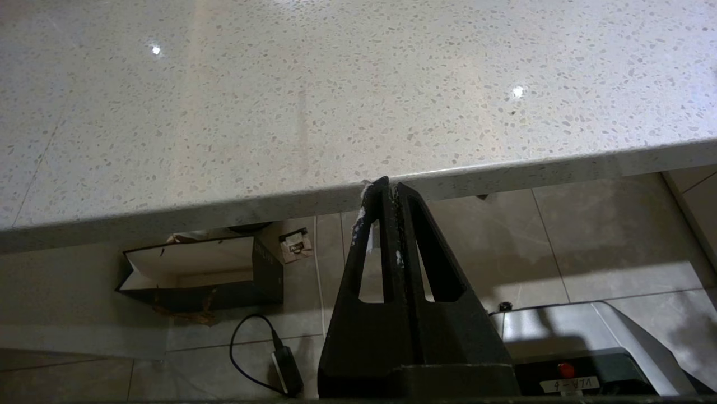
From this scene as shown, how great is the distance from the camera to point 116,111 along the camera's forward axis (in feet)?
0.855

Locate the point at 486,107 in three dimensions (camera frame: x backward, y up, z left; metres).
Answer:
(-0.232, 0.064, -0.081)

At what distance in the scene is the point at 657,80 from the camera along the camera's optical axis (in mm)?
230

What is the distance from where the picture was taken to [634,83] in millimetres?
231

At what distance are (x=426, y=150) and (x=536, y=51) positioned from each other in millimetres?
108

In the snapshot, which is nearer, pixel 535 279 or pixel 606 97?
pixel 606 97

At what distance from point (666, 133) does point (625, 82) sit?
42 millimetres

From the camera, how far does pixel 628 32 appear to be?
0.247m

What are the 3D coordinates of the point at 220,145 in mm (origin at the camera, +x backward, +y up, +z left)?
(-241, 41, 93)

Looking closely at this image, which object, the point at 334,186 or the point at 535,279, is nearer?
the point at 334,186

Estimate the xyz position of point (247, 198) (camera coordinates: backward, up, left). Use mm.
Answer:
(-226, 6, 70)

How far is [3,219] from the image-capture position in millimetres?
236

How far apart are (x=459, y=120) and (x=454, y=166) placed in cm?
3.3

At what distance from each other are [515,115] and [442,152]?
0.174ft

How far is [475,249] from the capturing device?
102.7 cm

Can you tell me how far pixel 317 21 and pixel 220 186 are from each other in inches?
5.74

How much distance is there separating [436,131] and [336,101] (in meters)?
0.069

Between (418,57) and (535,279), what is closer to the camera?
(418,57)

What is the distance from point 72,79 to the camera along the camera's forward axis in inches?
10.84

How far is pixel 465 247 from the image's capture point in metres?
1.031

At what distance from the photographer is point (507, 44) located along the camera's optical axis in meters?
0.251
